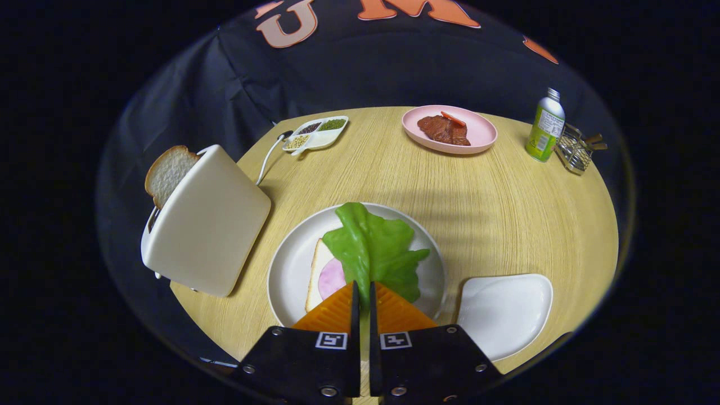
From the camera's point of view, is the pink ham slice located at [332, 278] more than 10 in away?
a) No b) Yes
a
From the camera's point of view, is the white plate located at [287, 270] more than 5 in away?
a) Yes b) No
a
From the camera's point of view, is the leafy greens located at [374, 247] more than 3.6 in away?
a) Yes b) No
a
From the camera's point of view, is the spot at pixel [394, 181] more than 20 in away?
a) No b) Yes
a
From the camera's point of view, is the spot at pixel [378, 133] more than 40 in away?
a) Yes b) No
b
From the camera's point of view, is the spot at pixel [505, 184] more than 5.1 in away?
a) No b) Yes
b
